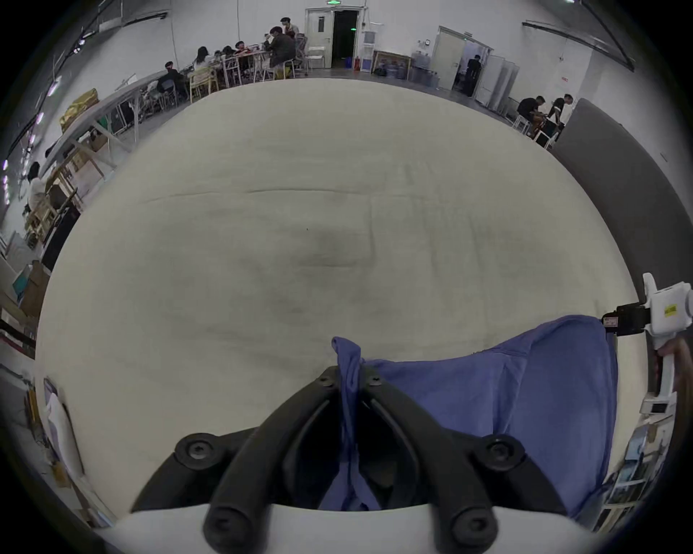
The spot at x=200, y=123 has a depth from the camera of 0.358 m.
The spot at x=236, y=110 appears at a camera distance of 0.382 m.
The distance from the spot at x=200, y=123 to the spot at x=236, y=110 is 0.108 m.
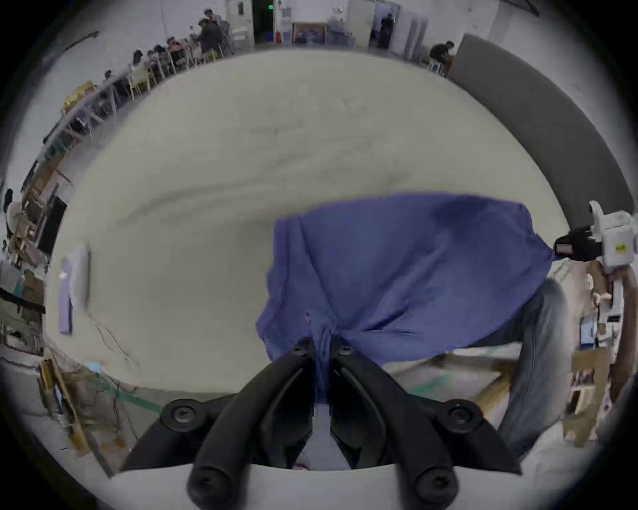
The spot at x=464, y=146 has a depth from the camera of 0.332 m.
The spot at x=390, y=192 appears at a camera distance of 0.242 m.
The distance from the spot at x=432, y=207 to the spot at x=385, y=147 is 0.141 m.
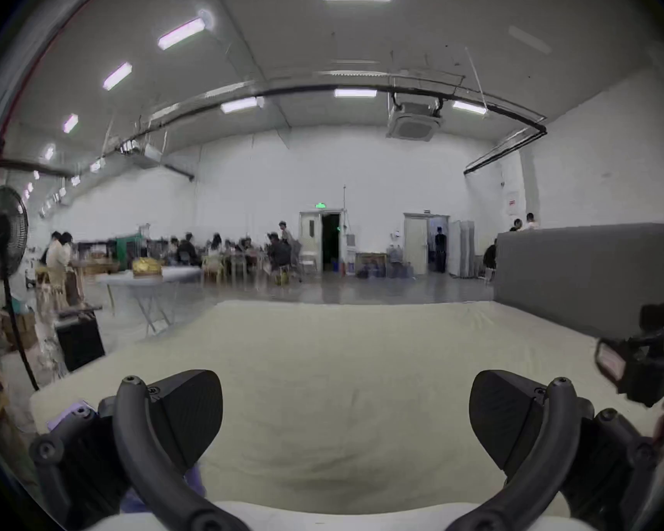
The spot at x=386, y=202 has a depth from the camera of 7.034 m.
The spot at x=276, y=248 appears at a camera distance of 4.839 m.
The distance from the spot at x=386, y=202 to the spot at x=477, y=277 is 3.916 m.
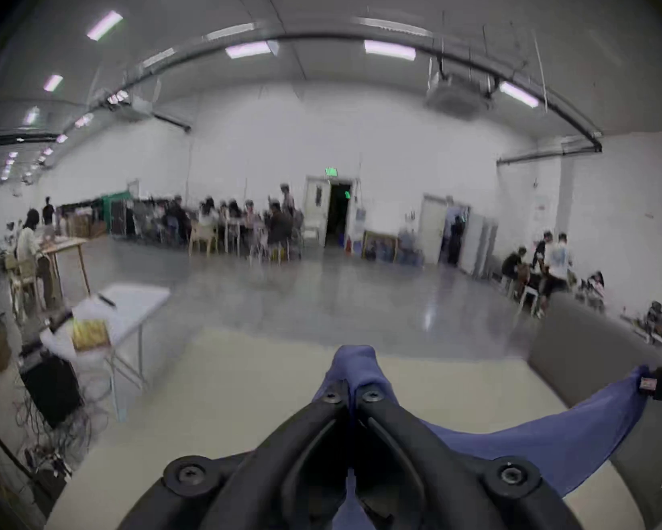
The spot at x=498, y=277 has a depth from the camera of 5.688 m.
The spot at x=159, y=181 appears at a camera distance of 6.894 m.
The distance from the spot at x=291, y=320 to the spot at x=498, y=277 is 6.388 m.
